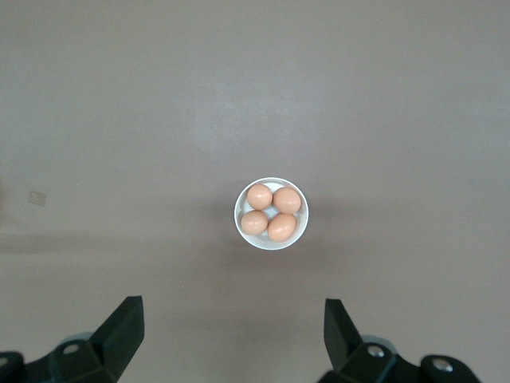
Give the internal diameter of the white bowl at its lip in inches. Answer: 4
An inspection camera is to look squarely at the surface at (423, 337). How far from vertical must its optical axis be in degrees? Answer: 0
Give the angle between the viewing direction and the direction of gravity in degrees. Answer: 7
